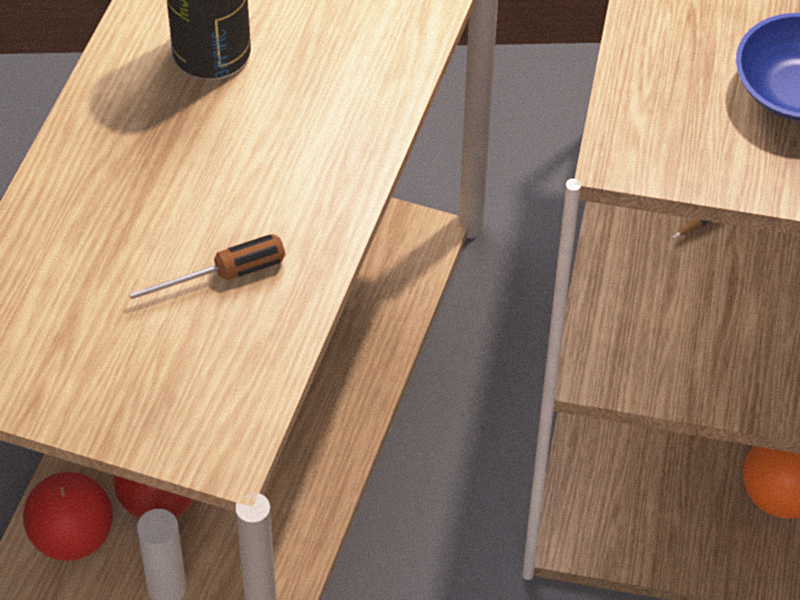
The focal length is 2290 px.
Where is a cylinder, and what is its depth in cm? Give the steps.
Pixel: (162, 555)
Edges: (142, 557), (181, 552)
Size in the image = sqrt((181 - 142)^2 + (557 - 552)^2) = 39 px
Actual size: about 2.7 cm
Depth = focal length * actual size / size in the image = 2290 * 2.7 / 39 = 158.5 cm
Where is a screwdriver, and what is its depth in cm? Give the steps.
Pixel: (232, 262)
Edges: (129, 296), (282, 246)
Size in the image = sqrt((282 - 129)^2 + (296 - 246)^2) = 161 px
Actual size: about 10.0 cm
Depth = focal length * actual size / size in the image = 2290 * 10.0 / 161 = 142.2 cm
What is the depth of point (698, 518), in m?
1.671
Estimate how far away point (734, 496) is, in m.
1.682
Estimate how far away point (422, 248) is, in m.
1.810
